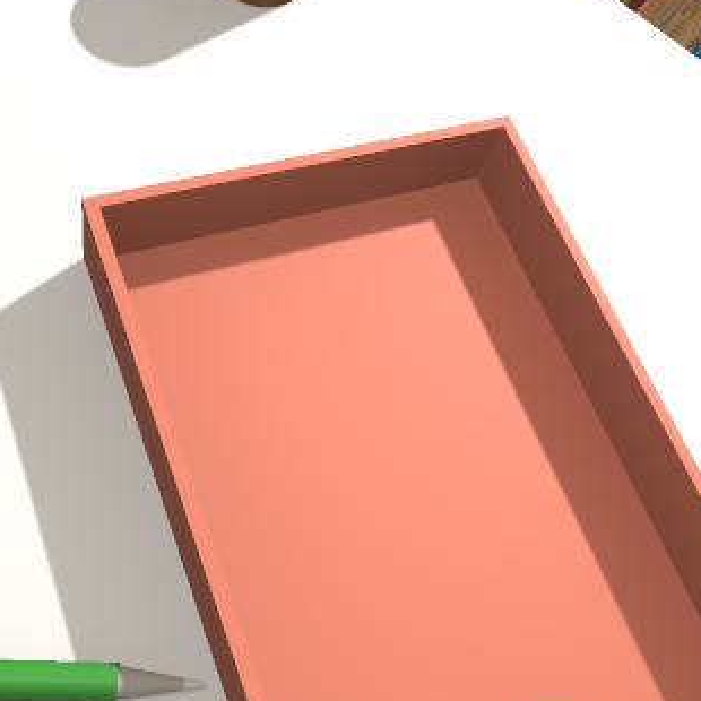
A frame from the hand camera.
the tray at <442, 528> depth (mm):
281
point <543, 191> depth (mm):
305
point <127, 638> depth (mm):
255
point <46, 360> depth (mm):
282
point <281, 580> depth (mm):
266
